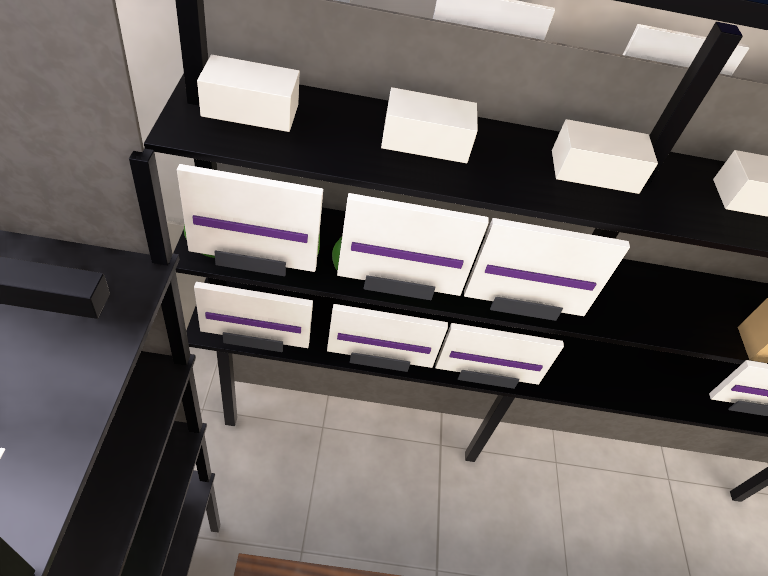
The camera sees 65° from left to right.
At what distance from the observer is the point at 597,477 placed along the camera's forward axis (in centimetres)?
307.9

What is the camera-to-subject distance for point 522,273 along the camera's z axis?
155.3cm

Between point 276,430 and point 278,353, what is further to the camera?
point 276,430

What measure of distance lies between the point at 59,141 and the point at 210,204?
41.9 cm

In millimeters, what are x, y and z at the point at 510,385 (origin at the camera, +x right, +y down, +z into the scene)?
(404, 312, 1937)

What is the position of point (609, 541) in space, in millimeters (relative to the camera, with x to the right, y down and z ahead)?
(1070, 1203, 2877)

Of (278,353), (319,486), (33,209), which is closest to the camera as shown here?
(33,209)

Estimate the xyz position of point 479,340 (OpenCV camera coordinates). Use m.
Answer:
(0.284, 0.156, 1.802)

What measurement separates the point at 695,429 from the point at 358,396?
1649 millimetres

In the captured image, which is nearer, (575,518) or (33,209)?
(33,209)

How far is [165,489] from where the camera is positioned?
5.851 feet

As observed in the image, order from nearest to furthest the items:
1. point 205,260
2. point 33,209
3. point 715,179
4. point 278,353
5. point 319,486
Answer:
1. point 33,209
2. point 715,179
3. point 205,260
4. point 278,353
5. point 319,486

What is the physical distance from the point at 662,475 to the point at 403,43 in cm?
263.5

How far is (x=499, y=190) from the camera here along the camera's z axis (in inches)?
60.54

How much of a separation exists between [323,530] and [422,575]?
476 millimetres

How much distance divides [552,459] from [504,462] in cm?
26.1

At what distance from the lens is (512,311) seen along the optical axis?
65.11 inches

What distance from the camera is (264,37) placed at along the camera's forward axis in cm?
160.9

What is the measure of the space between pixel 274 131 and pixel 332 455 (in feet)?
6.060

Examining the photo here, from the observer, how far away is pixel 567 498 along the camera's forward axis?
9.788 feet

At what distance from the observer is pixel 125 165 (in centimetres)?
112.4

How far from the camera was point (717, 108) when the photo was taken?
164.9cm

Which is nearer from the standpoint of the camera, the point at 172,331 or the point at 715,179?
the point at 172,331
